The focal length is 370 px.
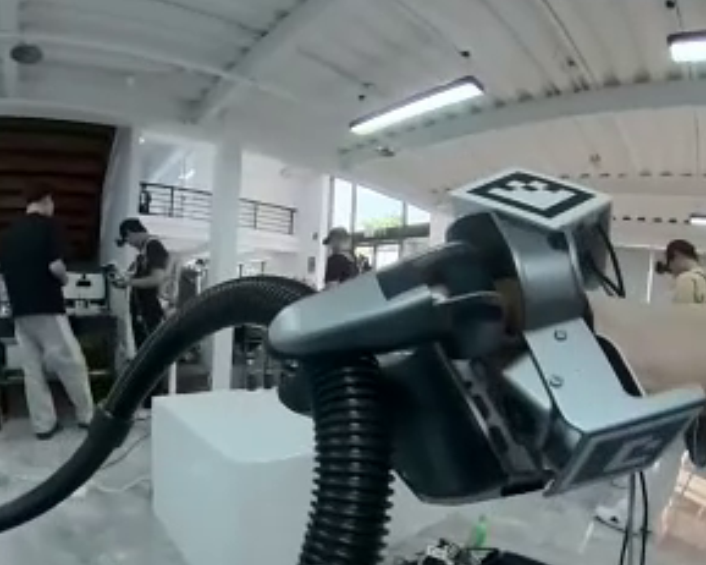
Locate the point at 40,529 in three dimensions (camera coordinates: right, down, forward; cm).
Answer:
(-122.8, 96.6, 90.2)

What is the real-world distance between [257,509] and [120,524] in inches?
32.73

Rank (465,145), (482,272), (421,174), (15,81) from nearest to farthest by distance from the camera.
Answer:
1. (482,272)
2. (15,81)
3. (465,145)
4. (421,174)

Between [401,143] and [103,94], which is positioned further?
[401,143]

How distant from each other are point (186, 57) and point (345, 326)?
130.15 inches

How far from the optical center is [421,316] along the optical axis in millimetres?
173

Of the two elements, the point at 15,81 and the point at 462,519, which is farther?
the point at 15,81

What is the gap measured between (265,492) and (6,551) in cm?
110.9

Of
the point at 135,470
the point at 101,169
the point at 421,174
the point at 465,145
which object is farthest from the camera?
the point at 421,174

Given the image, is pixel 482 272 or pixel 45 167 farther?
pixel 45 167

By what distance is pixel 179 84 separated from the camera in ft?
9.87

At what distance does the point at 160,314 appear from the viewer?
2625 mm

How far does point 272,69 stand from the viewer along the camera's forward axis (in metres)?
2.77

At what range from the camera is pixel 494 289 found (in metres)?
0.18

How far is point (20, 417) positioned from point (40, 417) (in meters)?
0.62

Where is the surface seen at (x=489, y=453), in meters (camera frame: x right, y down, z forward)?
(0.071, 0.078, 0.174)

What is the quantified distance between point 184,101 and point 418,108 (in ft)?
6.79

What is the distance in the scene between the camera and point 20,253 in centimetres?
173.4

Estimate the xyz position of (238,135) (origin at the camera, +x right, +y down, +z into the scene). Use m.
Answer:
(-1.075, -1.545, 3.744)

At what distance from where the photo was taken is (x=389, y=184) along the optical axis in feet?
17.86

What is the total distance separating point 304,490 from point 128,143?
11.835 ft

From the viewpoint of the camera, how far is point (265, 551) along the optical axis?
900 mm

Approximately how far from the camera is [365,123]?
3279 millimetres
